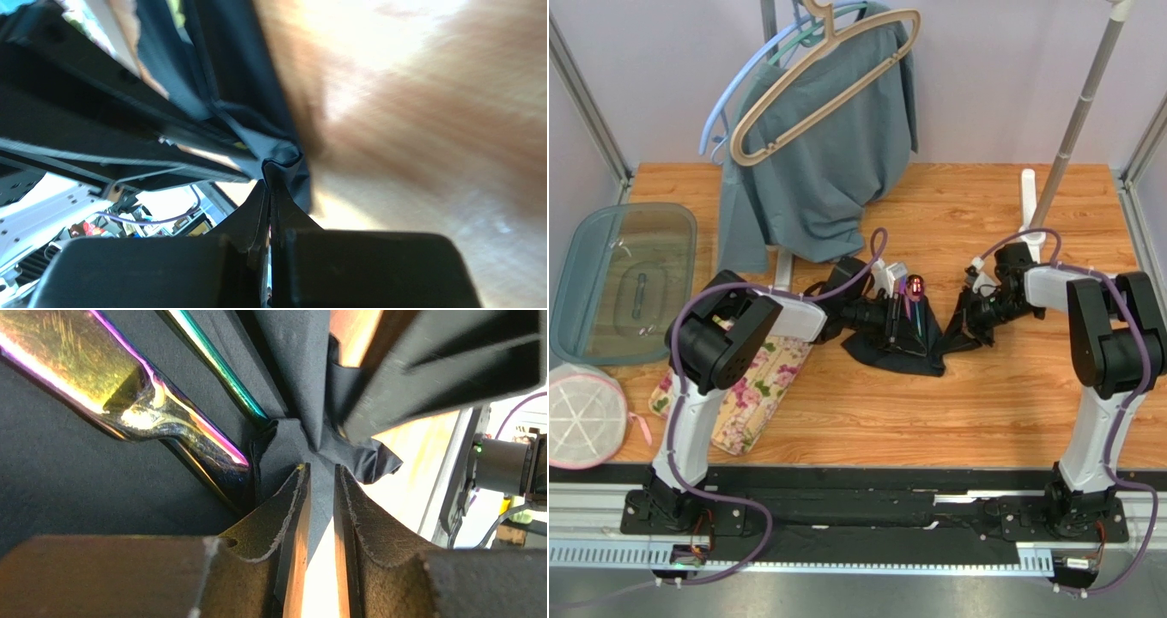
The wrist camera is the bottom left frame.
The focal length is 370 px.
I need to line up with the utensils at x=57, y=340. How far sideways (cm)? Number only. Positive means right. -5.5
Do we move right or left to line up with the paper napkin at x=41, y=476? left
